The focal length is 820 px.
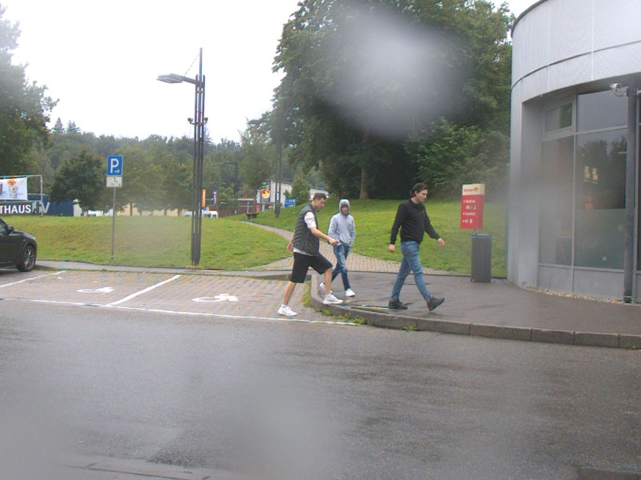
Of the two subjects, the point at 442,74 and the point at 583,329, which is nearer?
the point at 583,329

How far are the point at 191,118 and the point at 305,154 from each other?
3310 cm

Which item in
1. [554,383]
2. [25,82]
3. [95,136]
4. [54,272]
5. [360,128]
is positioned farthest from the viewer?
[25,82]

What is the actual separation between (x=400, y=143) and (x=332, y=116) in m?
4.26

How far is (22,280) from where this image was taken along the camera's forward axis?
1980 centimetres

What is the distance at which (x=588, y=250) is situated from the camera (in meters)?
15.7

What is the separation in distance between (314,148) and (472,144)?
11.3 m

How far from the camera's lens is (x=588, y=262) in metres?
15.5

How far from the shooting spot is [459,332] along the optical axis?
35.8ft

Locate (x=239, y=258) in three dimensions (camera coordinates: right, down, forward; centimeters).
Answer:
(-239, 52, 2398)

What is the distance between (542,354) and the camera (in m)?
9.56

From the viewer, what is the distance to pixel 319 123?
49.4m

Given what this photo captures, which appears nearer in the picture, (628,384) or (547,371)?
(628,384)

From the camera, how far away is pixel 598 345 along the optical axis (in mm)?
10196

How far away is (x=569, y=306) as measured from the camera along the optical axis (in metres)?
12.9

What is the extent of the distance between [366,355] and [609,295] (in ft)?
24.1

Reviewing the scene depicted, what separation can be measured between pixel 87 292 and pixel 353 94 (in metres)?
30.9

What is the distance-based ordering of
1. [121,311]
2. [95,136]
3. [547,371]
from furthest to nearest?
[95,136] → [121,311] → [547,371]

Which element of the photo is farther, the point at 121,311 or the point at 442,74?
the point at 442,74

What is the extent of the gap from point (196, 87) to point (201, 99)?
1.14 ft

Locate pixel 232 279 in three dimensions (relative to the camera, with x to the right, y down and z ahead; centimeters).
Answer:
(-206, 88, 1924)

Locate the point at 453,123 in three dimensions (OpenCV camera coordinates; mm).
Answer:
(7363, -6176, 45867)

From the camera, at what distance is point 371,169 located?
46.4 m
